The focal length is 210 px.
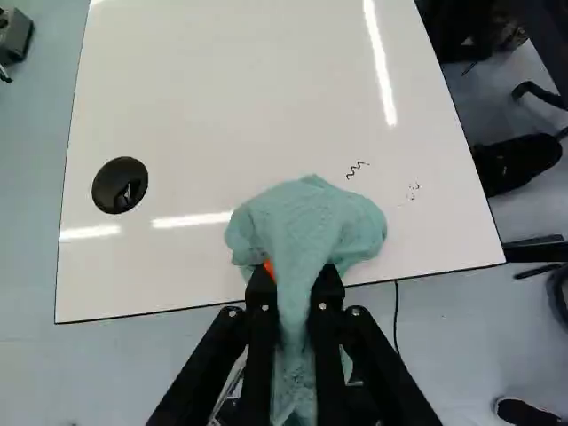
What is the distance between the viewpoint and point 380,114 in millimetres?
309

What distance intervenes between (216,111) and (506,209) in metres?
1.374

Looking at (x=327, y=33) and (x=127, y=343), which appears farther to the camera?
(x=127, y=343)

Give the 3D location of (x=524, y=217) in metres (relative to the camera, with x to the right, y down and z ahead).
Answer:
(1.142, -0.018, 1.018)

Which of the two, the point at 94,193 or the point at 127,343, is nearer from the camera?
the point at 94,193

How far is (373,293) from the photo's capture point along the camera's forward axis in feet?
3.249

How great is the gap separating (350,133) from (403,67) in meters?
0.143

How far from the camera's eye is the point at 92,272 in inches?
11.00

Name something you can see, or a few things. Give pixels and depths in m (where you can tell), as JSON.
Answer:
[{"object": "round dark grommet", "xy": [120, 185], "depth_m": 0.298}, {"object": "towel", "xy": [311, 217]}]

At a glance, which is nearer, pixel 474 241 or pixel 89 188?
pixel 474 241

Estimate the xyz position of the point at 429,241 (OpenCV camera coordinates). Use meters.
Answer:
(0.173, 0.026, 0.270)

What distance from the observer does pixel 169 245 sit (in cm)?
28.7

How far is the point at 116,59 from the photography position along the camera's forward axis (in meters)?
0.347

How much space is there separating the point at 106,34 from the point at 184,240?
1.345ft

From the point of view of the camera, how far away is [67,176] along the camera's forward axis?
309 millimetres

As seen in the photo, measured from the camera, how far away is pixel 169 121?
1.057ft

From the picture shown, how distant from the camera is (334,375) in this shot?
91 mm

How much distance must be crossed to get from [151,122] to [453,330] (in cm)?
129.8
